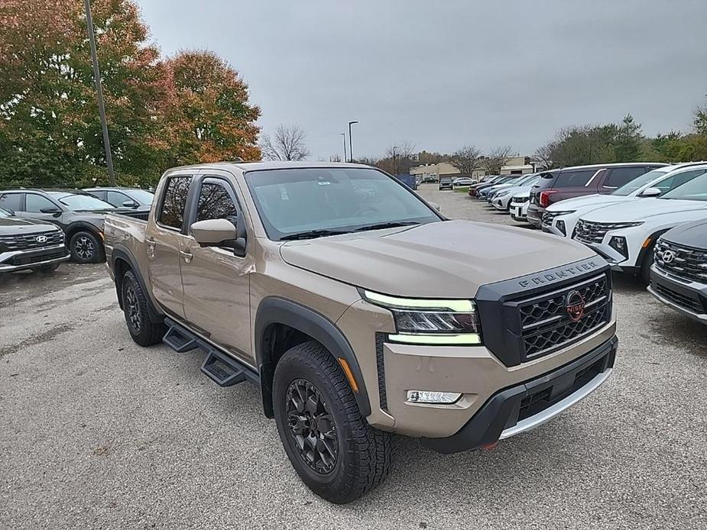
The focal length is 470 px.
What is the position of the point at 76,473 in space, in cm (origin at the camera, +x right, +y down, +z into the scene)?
(-171, 128, 288)

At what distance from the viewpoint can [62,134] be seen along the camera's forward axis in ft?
61.2

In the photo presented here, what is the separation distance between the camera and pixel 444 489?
8.41 feet

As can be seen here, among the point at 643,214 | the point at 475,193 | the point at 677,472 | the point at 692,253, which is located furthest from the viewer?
the point at 475,193

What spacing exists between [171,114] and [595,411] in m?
22.7

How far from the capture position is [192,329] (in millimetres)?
3916

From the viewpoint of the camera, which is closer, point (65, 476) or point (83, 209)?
point (65, 476)

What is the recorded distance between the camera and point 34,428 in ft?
11.4

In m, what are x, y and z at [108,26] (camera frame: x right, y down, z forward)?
(-10.66, -10.38, 20.39)

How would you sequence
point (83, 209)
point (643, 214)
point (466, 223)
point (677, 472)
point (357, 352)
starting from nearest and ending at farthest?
point (357, 352), point (677, 472), point (466, 223), point (643, 214), point (83, 209)

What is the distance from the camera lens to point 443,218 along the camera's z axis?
11.9ft

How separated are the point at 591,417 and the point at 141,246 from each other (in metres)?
4.12

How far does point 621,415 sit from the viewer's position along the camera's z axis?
3.21 meters

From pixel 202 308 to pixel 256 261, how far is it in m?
0.98

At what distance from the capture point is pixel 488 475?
2654mm

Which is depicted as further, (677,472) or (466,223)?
(466,223)

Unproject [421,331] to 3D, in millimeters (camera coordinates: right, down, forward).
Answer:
(299, 290, 2062)

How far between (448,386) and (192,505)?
5.16 ft

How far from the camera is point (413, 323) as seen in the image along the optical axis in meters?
2.06

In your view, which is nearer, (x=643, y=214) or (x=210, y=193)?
(x=210, y=193)

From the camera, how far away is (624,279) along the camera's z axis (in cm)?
706

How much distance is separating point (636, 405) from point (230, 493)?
110 inches

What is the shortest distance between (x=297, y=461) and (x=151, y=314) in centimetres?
281
